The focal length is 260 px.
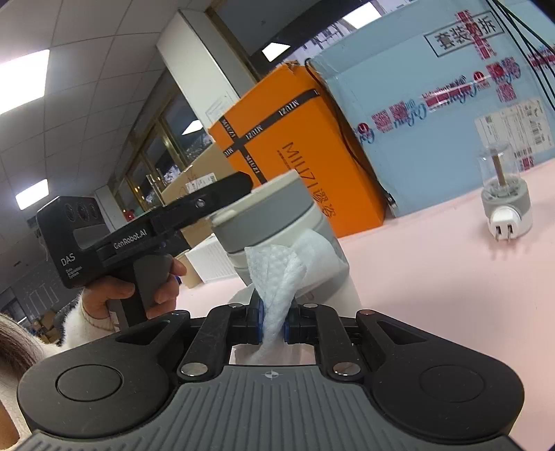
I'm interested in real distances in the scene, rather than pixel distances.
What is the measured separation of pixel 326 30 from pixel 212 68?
217.4cm

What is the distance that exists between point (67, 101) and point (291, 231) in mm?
2934

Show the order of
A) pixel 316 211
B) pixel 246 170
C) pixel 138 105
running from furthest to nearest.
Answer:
pixel 138 105 → pixel 246 170 → pixel 316 211

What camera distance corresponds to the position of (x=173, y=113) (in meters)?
3.124

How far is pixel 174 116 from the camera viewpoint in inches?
123.94

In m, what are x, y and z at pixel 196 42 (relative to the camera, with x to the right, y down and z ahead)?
(-0.646, -1.659, 1.763)

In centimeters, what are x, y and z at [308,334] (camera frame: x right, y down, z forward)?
(1.4, 3.8, 9.1)

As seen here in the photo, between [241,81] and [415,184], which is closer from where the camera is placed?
[415,184]

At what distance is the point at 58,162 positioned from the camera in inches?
101.60

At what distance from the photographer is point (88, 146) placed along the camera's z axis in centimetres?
291.0

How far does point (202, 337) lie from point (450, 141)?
38.3cm

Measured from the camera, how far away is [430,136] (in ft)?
0.978

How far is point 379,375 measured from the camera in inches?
1.99

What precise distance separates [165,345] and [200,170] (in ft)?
2.069

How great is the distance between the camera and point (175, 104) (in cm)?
296.9

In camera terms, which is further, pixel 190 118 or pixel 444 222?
pixel 190 118

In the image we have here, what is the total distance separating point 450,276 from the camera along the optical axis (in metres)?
0.198

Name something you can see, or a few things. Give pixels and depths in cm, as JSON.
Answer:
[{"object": "pale blue carton", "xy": [434, 115], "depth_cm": 28.1}, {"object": "orange box", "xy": [305, 167], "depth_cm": 40.6}, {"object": "white embossed wipe", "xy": [278, 278], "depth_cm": 11.2}, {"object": "pink tabletop", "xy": [434, 271], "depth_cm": 22.1}]
